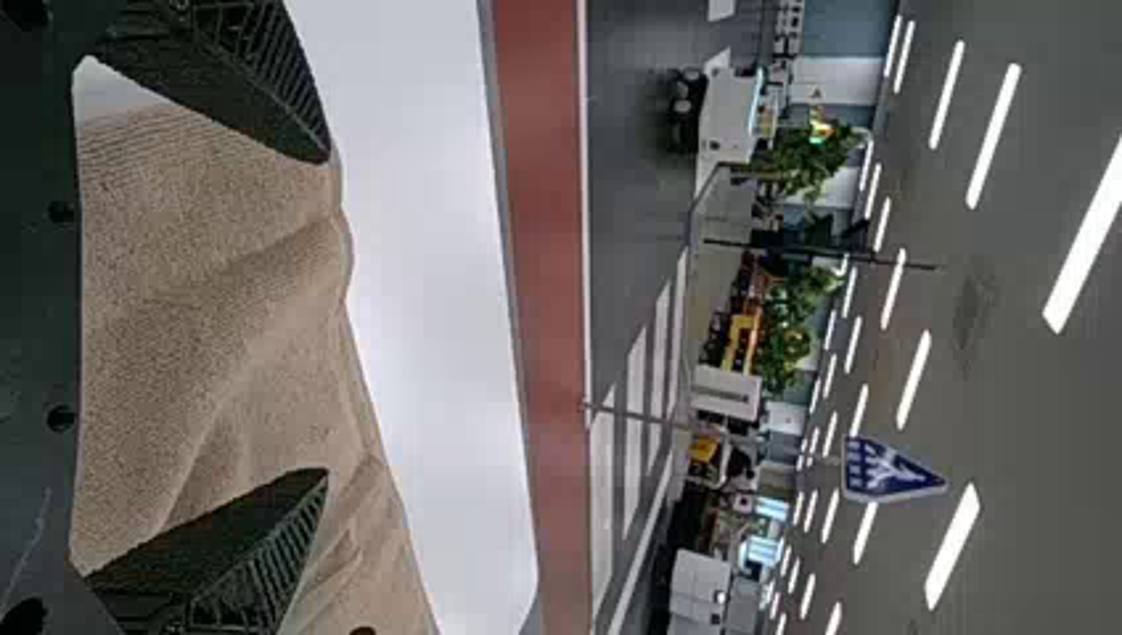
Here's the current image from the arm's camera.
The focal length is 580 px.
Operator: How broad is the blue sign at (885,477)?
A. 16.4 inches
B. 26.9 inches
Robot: A. 16.4 inches
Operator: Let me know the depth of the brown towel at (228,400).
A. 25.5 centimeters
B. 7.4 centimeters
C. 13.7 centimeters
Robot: A. 25.5 centimeters
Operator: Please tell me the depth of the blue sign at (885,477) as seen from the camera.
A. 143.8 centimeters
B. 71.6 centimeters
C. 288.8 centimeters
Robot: C. 288.8 centimeters
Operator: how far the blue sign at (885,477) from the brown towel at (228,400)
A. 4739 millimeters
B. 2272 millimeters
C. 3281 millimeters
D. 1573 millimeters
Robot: C. 3281 millimeters
